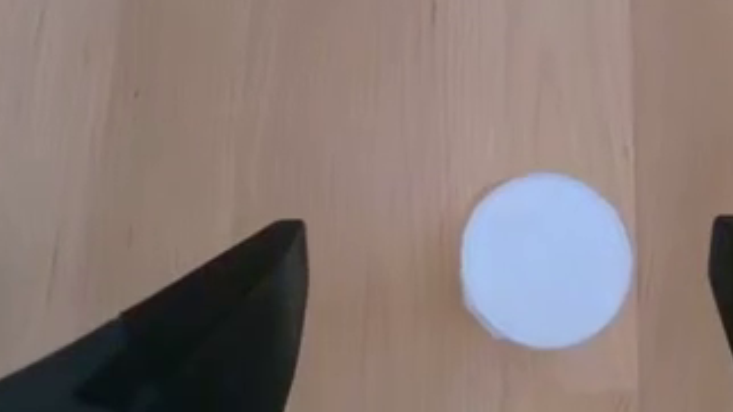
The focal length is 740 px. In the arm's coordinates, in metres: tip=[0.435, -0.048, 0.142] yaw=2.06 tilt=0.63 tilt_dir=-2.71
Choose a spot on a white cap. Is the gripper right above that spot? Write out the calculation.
White cap: pixel (542, 246)
Going straight down, the gripper lands at: (477, 287)
Offset right in the image ≈ 0.017 m
Offset up in the image ≈ 0.011 m
Image right, in the arm's axes = (cos(yaw), sin(yaw)) = (cos(2.06), sin(2.06)) = (-0.470, 0.883)
Image up, in the arm's axes = (-sin(yaw), cos(yaw)) = (-0.883, -0.470)
Move = offset right * image right + offset up * image up = 0.017 * (-0.470, 0.883) + 0.011 * (-0.883, -0.470) = (-0.018, 0.010) m
New position = tip + move = (0.435, -0.048) + (-0.018, 0.010) = (0.417, -0.038) m
Length of the move = sqrt((-0.018)^2 + 0.010^2) = 0.021 m
Lined up (within 0.02 m)? 0.021 >= 0.02, so no
